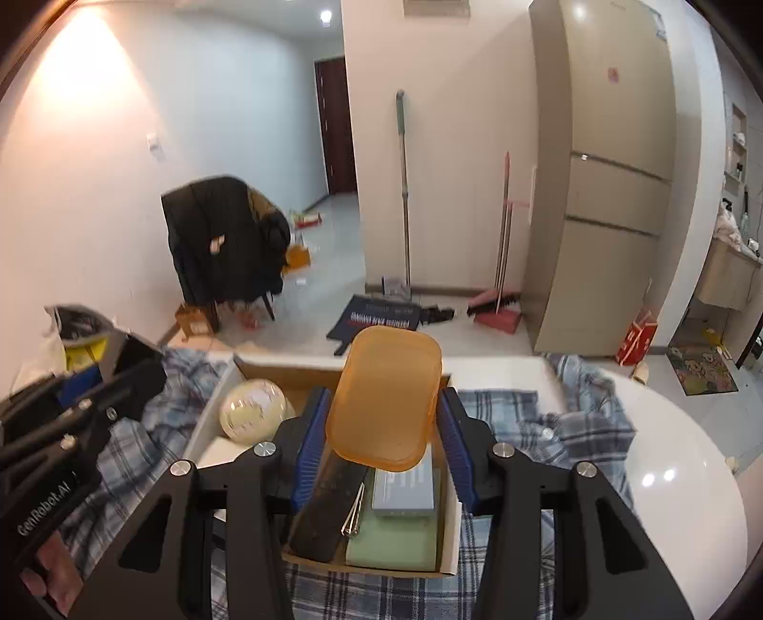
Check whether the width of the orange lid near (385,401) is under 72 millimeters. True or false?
true

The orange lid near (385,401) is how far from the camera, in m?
0.111 meters

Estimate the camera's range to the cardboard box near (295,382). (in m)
0.305 meters

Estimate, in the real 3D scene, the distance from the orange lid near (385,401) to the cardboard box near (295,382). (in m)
0.219 meters

